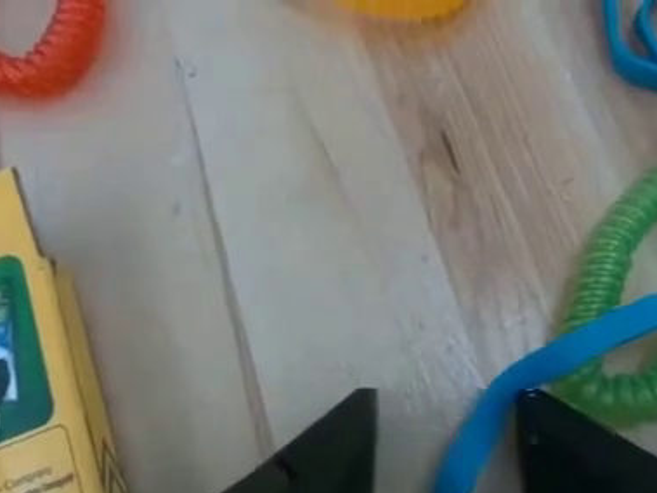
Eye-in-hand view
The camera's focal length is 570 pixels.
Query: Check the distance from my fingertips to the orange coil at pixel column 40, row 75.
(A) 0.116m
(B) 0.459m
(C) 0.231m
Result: A
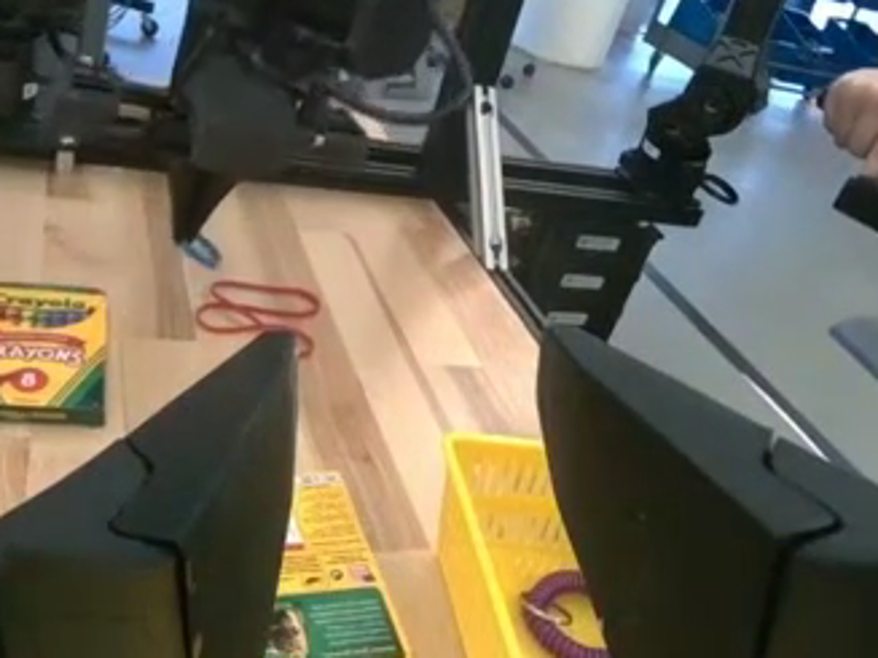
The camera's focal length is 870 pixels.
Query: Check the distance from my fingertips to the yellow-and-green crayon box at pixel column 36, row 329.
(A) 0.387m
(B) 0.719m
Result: A
